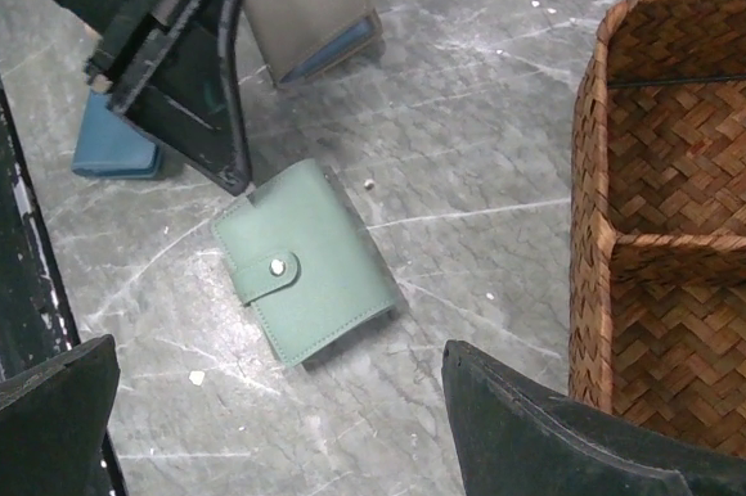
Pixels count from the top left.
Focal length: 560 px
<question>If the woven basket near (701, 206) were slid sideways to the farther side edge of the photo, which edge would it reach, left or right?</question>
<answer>Left</answer>
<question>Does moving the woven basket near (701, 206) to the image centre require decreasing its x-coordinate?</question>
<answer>Yes</answer>
